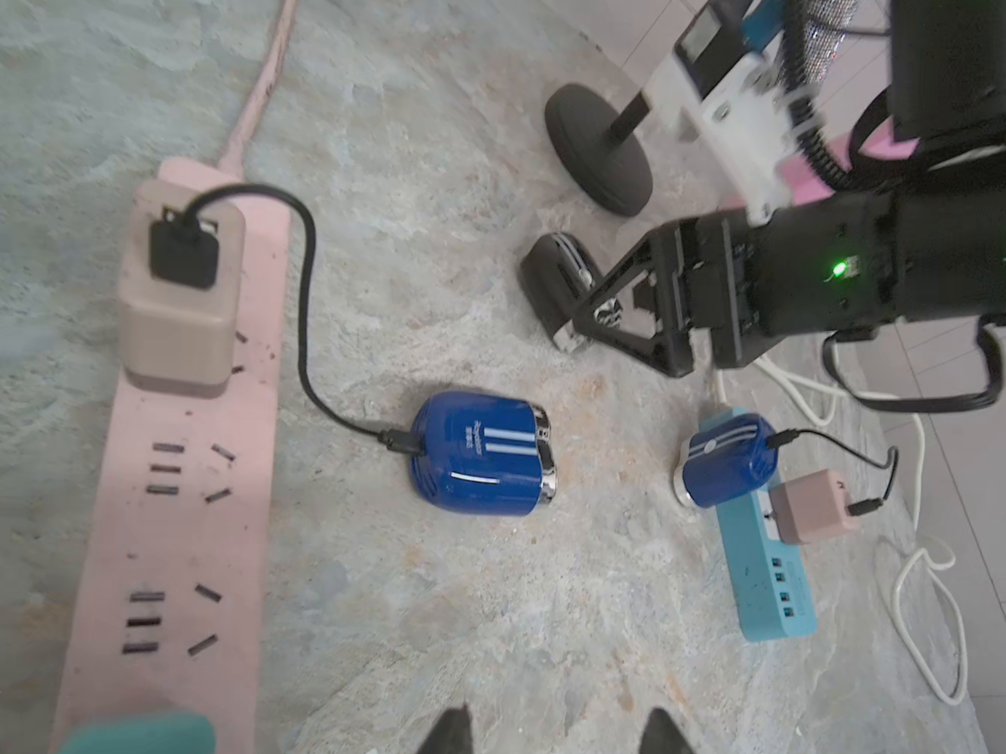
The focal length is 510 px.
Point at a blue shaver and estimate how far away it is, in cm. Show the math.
Position in the image: (484, 468)
Edges: (422, 451), (551, 454)
Size in the image = sqrt((551 - 422)^2 + (454 - 451)^2) = 129 px
True size: about 6.3 cm
Distance = focal length * true size / size in the image = 510 * 6.3 / 129 = 24.9 cm
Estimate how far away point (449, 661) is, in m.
0.219
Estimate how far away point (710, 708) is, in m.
0.316
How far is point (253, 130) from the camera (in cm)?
24.5
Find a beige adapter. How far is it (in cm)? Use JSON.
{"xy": [178, 320], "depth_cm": 13.2}
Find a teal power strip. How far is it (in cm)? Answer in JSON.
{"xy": [766, 565], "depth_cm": 35.5}
